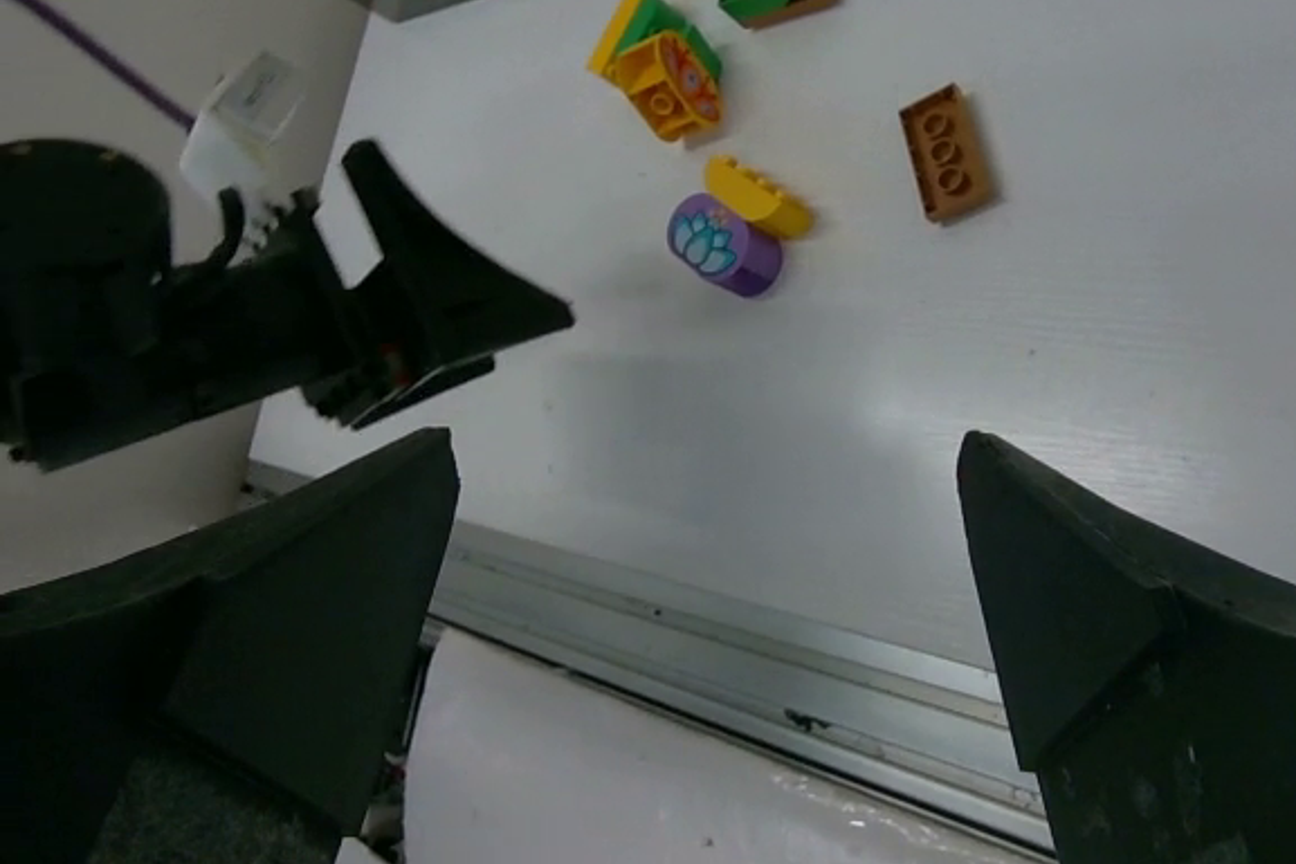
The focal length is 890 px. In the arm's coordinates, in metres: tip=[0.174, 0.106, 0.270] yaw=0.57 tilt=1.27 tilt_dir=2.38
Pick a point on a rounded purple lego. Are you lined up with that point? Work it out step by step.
Rounded purple lego: at (731, 254)
Going straight down, the gripper lands at: (1125, 551)
Error right in the image ≈ -0.168 m
Error up in the image ≈ 0.156 m
Image right, in the arm's axes = (cos(yaw), sin(yaw)) = (cos(0.57), sin(0.57)) = (0.842, 0.540)
Image up, in the arm's axes = (-sin(yaw), cos(yaw)) = (-0.540, 0.842)
Move = error right · image right + error up · image up = -0.168 · (0.842, 0.540) + 0.156 · (-0.540, 0.842) = (-0.226, 0.041) m
Target = tip + move = (0.174, 0.106) + (-0.226, 0.041) = (-0.052, 0.147) m
Distance to move = √((-0.226)² + 0.041²) = 0.230 m
Lined up (within 0.02 m)? 0.230 ≥ 0.02, so no
